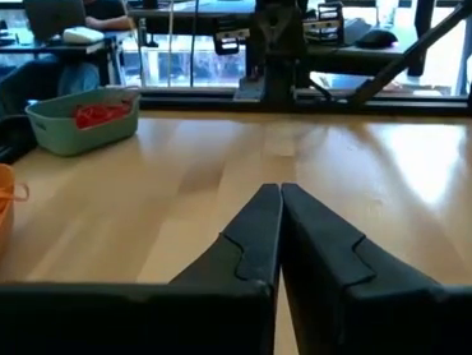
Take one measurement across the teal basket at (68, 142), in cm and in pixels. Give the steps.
Actual size ≈ 14.5 cm
Edge pixels: (35, 133), (138, 110)
Apparent size = √((138 - 35)² + (133 - 110)²) = 106 px
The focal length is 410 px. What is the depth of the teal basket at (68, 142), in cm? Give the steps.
Distance = focal length · actual size / apparent size = 410 · 14.5 / 106 = 56.1 cm
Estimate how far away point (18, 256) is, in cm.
36.6
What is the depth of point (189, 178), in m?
0.507
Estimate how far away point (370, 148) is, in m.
0.591
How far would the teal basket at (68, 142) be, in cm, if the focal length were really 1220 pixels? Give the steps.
Distance = focal length · actual size / apparent size = 1220 · 14.5 / 106 = 166.9 cm
